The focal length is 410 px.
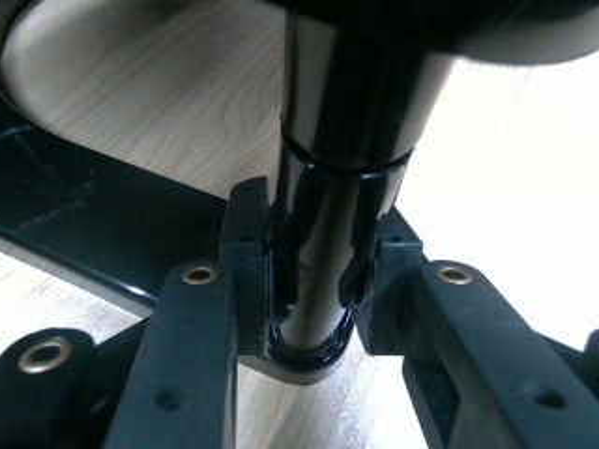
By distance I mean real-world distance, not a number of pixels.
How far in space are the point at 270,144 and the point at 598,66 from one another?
15.9 centimetres

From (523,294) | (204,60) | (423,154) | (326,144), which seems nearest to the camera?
(326,144)

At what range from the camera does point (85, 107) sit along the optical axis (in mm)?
155

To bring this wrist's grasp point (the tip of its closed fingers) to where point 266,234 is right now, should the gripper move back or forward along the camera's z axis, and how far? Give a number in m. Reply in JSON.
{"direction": "back", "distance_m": 0.027}

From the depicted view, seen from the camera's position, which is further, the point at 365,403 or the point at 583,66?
the point at 583,66

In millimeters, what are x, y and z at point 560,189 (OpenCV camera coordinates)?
(93, -12, 150)

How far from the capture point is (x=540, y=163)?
15.6 centimetres

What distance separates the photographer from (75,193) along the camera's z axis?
0.368ft

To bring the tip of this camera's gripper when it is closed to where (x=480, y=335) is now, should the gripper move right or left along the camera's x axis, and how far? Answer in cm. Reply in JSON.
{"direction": "right", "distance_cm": 2.4}

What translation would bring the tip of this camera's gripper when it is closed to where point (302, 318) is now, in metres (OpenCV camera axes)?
(-0.003, 0.019, -0.023)

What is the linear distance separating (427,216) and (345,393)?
6.5 centimetres

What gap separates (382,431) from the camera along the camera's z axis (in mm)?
102

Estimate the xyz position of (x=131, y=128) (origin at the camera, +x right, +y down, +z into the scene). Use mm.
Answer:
(-64, -37, 151)

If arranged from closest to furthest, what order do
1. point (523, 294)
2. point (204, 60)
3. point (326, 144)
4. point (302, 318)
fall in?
point (326, 144) → point (302, 318) → point (523, 294) → point (204, 60)

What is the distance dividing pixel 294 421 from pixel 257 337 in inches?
1.26

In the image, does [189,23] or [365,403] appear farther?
[189,23]

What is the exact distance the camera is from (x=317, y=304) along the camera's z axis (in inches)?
3.38

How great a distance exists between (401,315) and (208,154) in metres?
0.094

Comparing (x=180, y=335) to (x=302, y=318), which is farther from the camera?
(x=302, y=318)

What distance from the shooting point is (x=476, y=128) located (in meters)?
0.164

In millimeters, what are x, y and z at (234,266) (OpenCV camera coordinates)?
(-13, 8, 80)

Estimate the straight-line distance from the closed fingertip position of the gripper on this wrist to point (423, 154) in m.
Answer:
0.066

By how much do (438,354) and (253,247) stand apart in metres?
0.038

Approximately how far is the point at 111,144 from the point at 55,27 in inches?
3.30

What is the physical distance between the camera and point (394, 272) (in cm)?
8.2

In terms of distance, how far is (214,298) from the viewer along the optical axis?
70mm

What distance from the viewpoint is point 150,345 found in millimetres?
59
